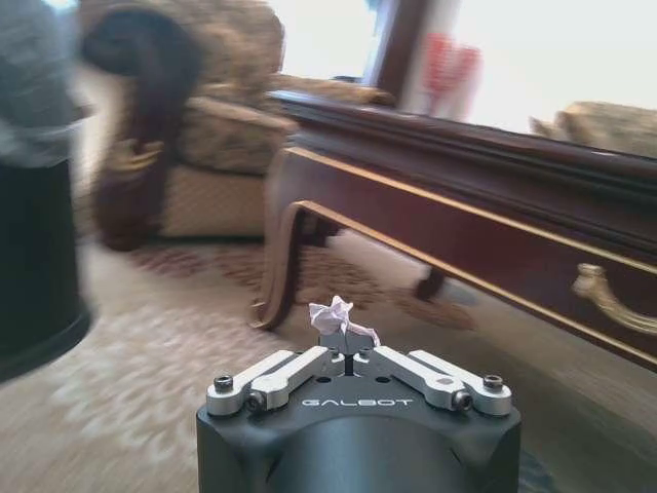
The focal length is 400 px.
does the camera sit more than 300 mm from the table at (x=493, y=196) Yes
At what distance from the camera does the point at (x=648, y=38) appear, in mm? 1849 mm
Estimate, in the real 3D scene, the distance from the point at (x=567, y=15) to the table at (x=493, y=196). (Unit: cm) 218.7 cm
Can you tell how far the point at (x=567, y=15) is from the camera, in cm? 205.5 cm
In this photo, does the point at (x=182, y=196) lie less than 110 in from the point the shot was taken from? Yes
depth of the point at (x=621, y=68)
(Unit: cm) 191.5 cm
